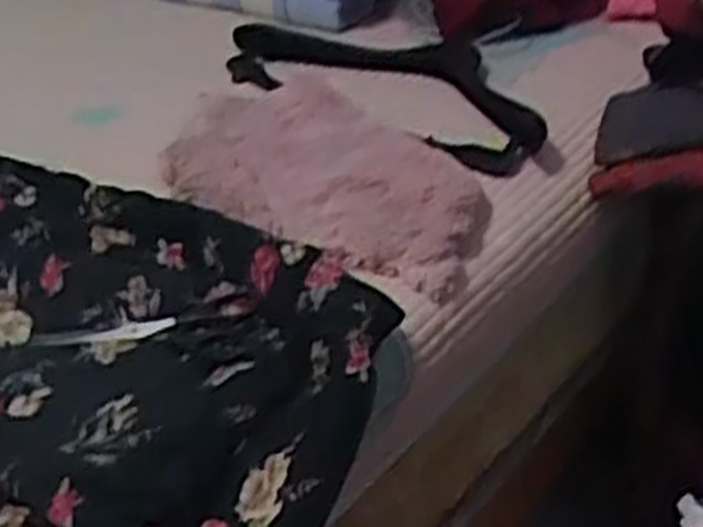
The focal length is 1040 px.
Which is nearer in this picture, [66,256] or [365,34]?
[66,256]

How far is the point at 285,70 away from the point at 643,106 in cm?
35.5

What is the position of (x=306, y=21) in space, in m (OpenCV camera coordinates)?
(-0.047, -0.256, 1.096)

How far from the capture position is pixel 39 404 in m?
0.597

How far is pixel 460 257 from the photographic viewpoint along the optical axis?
2.391ft

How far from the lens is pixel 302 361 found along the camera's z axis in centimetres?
61.5

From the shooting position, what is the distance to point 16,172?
813 millimetres

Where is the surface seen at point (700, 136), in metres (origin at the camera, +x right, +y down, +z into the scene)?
(0.258, -0.094, 0.757)

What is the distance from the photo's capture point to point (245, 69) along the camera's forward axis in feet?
3.377

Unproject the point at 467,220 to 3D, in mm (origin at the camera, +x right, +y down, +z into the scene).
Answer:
(84, -31, 750)

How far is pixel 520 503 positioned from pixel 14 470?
1.796 feet

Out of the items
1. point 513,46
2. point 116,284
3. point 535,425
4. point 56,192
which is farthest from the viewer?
point 513,46

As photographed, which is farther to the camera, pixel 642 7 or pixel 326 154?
pixel 642 7

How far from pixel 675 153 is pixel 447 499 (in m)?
0.316

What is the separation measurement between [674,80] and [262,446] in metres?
0.458

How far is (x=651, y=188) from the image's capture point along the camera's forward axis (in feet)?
2.764

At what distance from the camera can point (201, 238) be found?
70.9 centimetres

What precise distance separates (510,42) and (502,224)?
12.99 inches

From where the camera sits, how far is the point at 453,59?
0.993 meters

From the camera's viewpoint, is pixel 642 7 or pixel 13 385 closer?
pixel 13 385

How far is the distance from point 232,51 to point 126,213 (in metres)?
0.360

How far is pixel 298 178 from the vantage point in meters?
0.798

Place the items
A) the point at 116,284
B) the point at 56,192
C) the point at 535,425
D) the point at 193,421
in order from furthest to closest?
the point at 535,425, the point at 56,192, the point at 116,284, the point at 193,421
